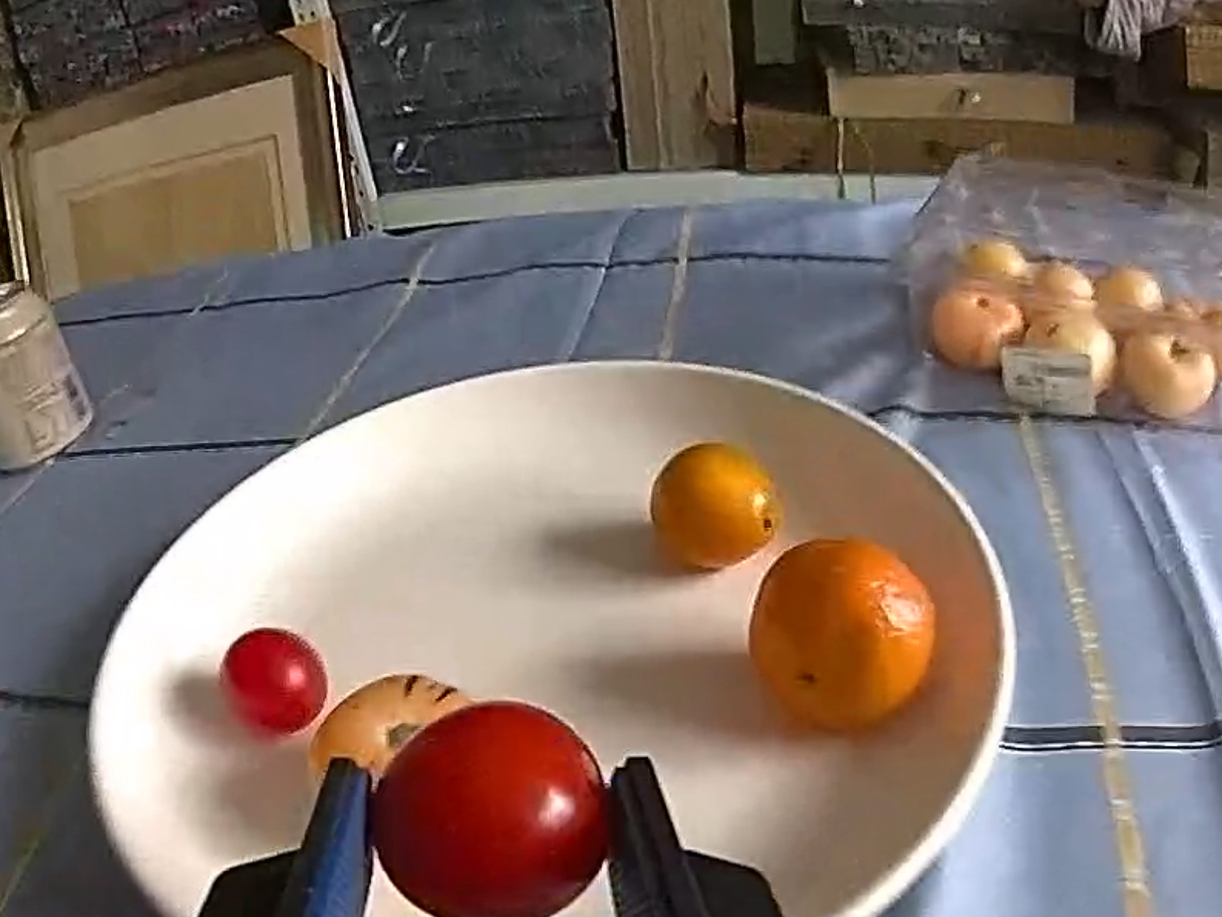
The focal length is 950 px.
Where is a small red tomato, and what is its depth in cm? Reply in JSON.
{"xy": [273, 679], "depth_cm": 25.8}
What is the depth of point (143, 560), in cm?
37.7
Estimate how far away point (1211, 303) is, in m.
0.289
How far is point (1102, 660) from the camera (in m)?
0.239
